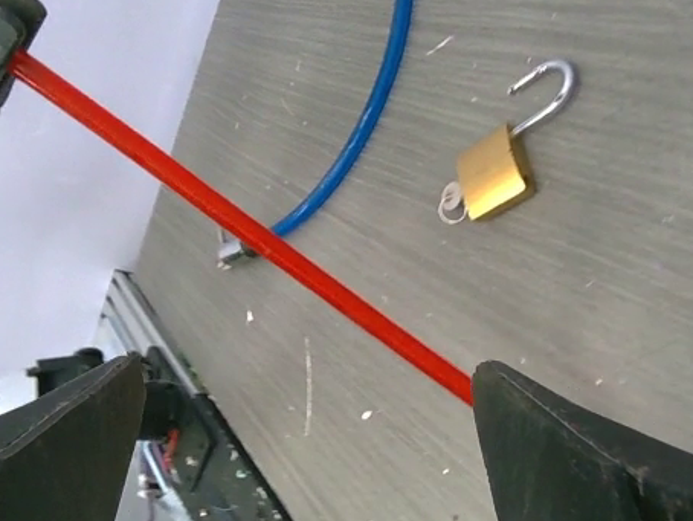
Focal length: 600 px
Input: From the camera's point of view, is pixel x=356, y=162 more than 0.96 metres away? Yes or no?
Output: no
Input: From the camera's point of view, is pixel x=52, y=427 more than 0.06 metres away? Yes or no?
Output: yes
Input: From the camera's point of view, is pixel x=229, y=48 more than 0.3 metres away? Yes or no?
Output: yes
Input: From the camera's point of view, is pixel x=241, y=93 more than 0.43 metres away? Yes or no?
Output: yes
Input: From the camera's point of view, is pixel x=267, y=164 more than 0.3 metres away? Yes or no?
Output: yes
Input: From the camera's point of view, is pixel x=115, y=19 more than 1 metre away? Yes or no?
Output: no
